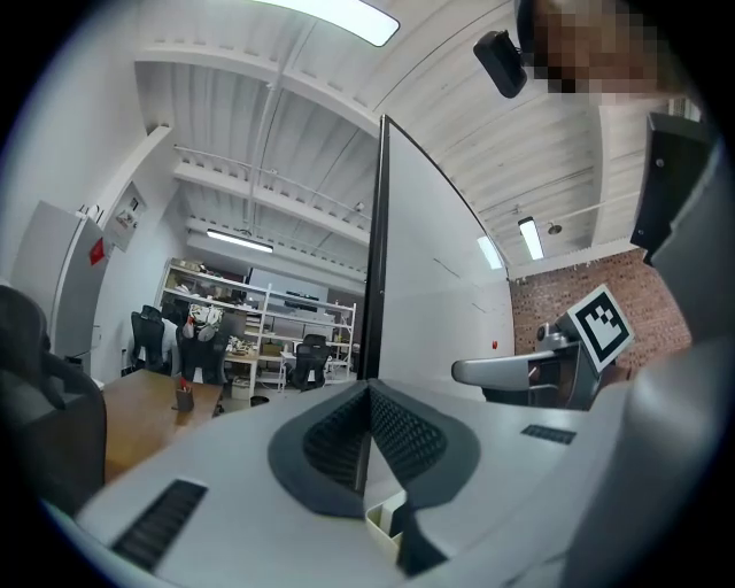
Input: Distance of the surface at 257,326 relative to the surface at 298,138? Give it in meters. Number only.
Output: 3.395
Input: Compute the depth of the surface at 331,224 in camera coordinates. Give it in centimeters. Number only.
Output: 279.1
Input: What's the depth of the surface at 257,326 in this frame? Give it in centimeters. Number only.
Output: 324.9
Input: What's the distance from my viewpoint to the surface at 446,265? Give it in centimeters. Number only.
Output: 37.0
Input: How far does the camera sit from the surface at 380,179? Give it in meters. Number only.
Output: 0.271
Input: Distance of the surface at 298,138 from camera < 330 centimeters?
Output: Yep
